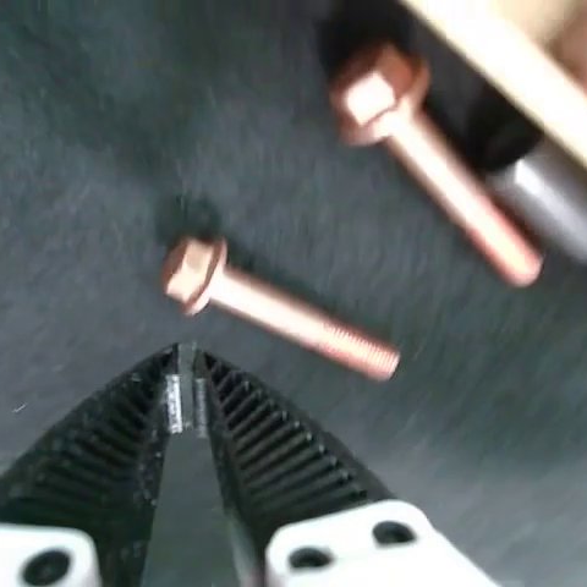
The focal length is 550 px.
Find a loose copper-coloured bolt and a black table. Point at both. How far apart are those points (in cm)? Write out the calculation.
Loose copper-coloured bolt: at (275, 313), depth ≈ 16.2 cm
Black table: at (7, 184), depth ≈ 15.5 cm
Gap across the image ≈ 8.4 cm
Depth gap = 16.2 - 15.5 = 0.7 cm
Straight-line distance = √(gap across the image² + depth gap²) = √(8.4² + 0.7²) = 8.4 cm
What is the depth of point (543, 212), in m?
0.129
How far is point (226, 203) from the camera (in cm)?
14.8
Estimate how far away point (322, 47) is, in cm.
12.4
